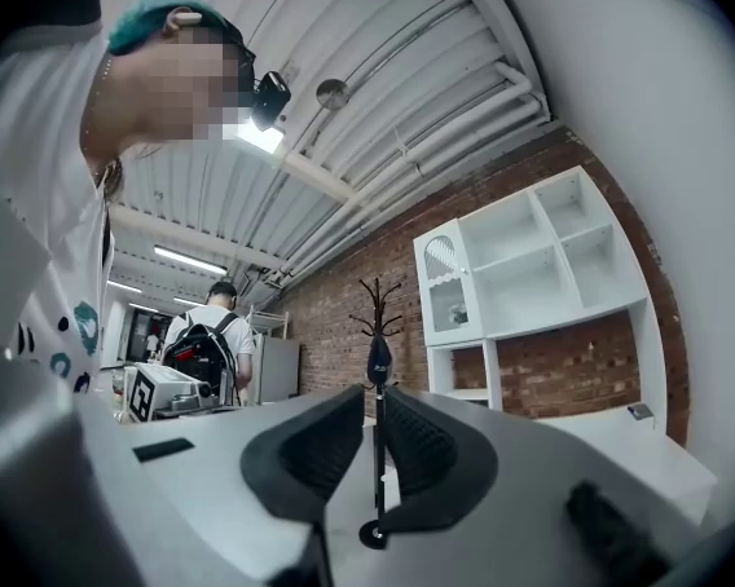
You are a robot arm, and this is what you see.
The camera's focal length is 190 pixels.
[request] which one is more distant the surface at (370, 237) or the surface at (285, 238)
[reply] the surface at (285, 238)
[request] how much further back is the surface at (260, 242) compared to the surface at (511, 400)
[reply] 6.8 ft
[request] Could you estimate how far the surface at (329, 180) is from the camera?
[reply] 5.8 ft
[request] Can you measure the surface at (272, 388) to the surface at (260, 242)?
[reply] 7.3 ft
